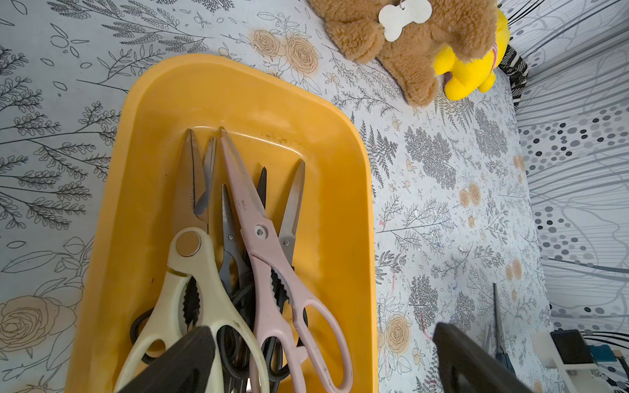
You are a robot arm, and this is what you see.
Operator: Which of the two, pixel column 290, row 82 or pixel column 587, row 294, is further from the camera?
A: pixel column 587, row 294 B: pixel column 290, row 82
Robot: A
Operator: What's the depth to pixel column 284, row 45?
A: 26.2 centimetres B: 47.9 centimetres C: 87.8 centimetres
Robot: A
Operator: Which one is more distant from the lens: the orange-yellow storage box located at column 324, row 243 or pixel column 151, row 309?
A: pixel column 151, row 309 B: the orange-yellow storage box located at column 324, row 243
Robot: B
Operator: Please determine whether pixel column 329, row 220 is closer to the camera than pixel column 346, row 29.
A: Yes B: No
Robot: A
Operator: What is the distance between the orange-yellow storage box located at column 324, row 243 and pixel column 329, row 220, measured point to point?
A: 4.5 centimetres B: 2.1 centimetres
Robot: B
Operator: Give me the depth of pixel column 569, row 65.
A: 58.5 centimetres B: 36.5 centimetres
Robot: A
